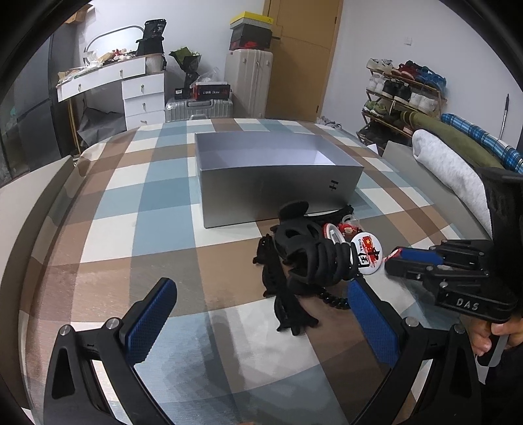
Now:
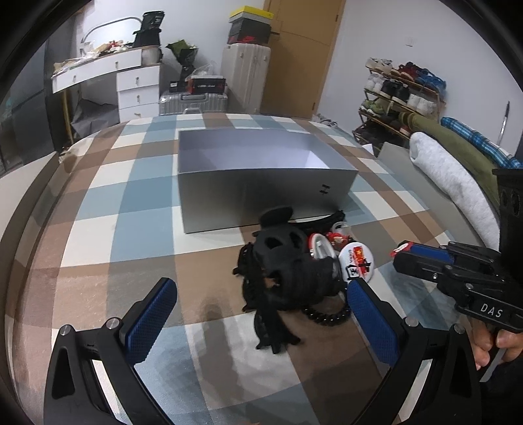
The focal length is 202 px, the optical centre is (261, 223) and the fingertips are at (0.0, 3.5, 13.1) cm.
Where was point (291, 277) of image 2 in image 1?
[313, 258]
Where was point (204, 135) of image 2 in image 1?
[220, 137]
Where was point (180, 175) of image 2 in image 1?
[202, 171]
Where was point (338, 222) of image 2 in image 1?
[348, 215]
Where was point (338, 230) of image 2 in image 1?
[348, 222]
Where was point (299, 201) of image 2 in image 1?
[311, 196]
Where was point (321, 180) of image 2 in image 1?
[329, 177]
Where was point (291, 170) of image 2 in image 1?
[301, 167]
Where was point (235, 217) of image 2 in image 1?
[252, 212]
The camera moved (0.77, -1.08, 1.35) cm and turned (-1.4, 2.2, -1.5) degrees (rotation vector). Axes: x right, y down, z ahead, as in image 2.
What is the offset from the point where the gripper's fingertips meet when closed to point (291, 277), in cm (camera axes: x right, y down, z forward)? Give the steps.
In image 1: (313, 258)
Lens distortion: small
With the camera's turn undone = (313, 258) rotated by (1.4, -2.2, 1.5) degrees = (304, 254)
Parallax in y = 254 - 277 = -23 px
Pixels from centre = 254 - 223 = 31 px
Depth = (focal length × move down - pixels from centre × move ahead) / parallax = (202 × (-1.08) - 31 × 1.35) / (-23) = (-218.16 - 41.85) / (-23) = -260.01 / (-23) = 11.3 cm
Right of the camera = (x - centre x) × depth / focal length = (291 - 261) × 11.3 / 202 = 1.7 cm
Down from the camera = (y - centre y) × depth / focal length = (277 - 223) × 11.3 / 202 = 3.0 cm
Offset = (right, down, depth) - fingertips = (1.7, 3.0, 11.3) - (0.0, 3.5, 13.1) = (1.7, -0.5, -1.8) cm
Between the fingers? yes
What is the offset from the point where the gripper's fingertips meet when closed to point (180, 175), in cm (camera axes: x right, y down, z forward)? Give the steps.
In image 1: (202, 171)
Lens distortion: too large to triangulate
Estimated depth ≈ 13.3 cm
Right of the camera ≈ -5.8 cm
Down from the camera ≈ -3.5 cm
Offset = (right, down, depth) - fingertips = (-5.8, -3.5, 13.3) - (0.0, 3.5, 13.1) = (-5.8, -7.0, 0.2) cm
Between the fingers? no
